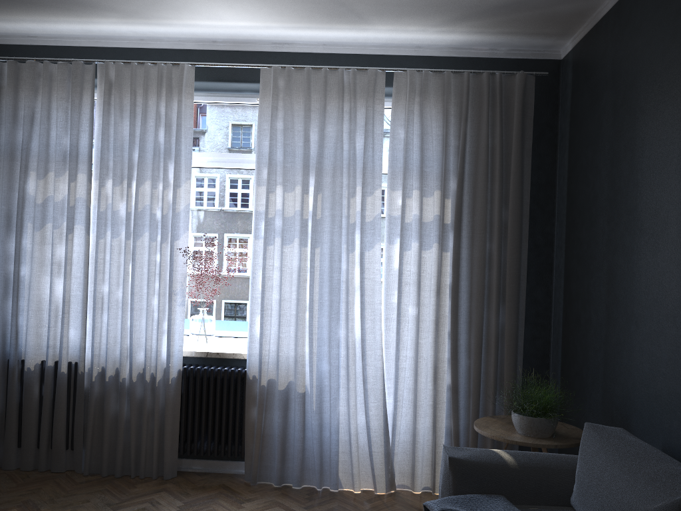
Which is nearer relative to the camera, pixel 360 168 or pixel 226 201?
pixel 360 168

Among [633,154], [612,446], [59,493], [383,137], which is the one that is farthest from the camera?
[383,137]

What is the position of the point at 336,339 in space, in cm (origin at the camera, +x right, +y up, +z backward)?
(-2, -48, -385)

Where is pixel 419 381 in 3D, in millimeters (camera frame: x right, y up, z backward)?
(520, -762, -3856)

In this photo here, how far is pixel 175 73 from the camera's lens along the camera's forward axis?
3.97 meters

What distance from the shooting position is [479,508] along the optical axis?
2.52 meters

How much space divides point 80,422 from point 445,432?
2.44 m

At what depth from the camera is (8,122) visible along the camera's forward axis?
399cm

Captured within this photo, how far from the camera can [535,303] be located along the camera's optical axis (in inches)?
160

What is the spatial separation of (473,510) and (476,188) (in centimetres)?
210

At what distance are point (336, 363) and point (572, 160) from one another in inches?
79.1

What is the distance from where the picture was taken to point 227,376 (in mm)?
3963

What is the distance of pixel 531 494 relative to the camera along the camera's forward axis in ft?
8.75

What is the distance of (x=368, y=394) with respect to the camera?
3827 mm

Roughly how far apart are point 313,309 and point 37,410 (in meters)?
2.00

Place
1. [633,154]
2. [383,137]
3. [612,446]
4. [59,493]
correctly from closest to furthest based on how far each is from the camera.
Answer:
1. [612,446]
2. [633,154]
3. [59,493]
4. [383,137]

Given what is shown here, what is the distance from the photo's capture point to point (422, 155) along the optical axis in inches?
153

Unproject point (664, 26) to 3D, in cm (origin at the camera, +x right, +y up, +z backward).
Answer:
(147, 108, -267)

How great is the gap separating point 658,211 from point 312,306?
209cm

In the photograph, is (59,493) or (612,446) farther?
(59,493)

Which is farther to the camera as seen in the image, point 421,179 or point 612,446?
point 421,179

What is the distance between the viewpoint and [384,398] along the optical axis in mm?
3876

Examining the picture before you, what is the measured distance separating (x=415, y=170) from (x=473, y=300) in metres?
0.94
